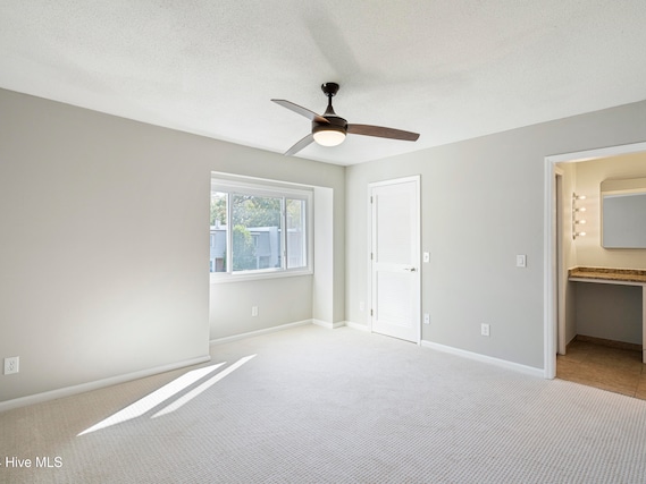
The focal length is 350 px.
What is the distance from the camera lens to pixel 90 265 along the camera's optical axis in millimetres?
3056

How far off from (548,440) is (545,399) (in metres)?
0.69

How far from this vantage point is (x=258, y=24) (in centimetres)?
181

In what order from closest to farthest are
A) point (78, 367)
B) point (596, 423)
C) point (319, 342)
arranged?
point (596, 423) → point (78, 367) → point (319, 342)

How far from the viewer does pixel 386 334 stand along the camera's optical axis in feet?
15.6

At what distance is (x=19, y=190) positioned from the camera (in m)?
2.73

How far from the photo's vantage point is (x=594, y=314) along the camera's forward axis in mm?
4514

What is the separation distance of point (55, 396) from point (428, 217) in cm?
409

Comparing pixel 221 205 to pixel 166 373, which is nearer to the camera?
pixel 166 373

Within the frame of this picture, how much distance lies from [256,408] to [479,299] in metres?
2.58

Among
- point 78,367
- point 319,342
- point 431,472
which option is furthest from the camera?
point 319,342

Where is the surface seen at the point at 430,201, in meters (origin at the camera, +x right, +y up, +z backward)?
(1.31, 0.50, -4.25)

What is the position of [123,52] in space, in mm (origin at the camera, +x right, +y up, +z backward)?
(-1201, 1139, -2098)

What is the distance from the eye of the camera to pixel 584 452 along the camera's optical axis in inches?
85.3

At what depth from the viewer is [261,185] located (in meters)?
4.88

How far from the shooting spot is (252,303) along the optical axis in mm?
4759

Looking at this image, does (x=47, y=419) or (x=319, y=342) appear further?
(x=319, y=342)

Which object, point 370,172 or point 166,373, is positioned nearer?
point 166,373

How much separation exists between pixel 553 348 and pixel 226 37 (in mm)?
3736

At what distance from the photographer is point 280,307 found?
508 centimetres

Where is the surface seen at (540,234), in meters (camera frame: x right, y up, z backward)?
(2.10, 0.08, -3.36)

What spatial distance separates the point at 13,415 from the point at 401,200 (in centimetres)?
430

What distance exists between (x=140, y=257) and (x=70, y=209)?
69cm
